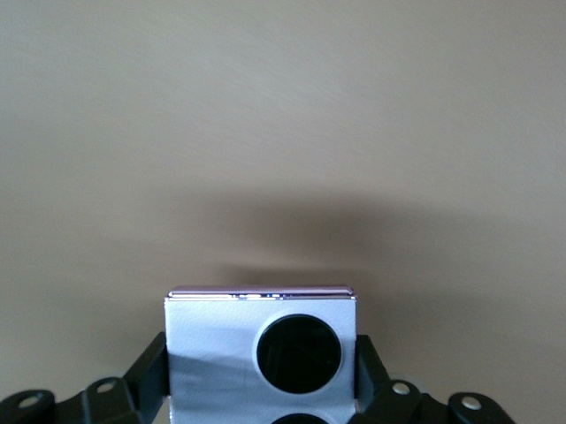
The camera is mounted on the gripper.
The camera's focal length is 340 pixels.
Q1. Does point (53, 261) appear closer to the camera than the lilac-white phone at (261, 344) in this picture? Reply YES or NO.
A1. NO

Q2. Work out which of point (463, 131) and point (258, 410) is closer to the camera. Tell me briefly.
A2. Point (258, 410) is in front.

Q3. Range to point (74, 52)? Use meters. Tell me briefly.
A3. Its depth is about 0.192 m.

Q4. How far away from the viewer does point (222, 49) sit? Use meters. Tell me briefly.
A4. Estimated at 0.187 m.

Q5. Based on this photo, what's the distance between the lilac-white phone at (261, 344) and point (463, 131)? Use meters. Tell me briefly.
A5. The distance is about 0.155 m.

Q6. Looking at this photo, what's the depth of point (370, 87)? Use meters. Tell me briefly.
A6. I'd estimate 0.186 m.

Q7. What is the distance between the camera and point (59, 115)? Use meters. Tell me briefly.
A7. Close to 0.199 m.

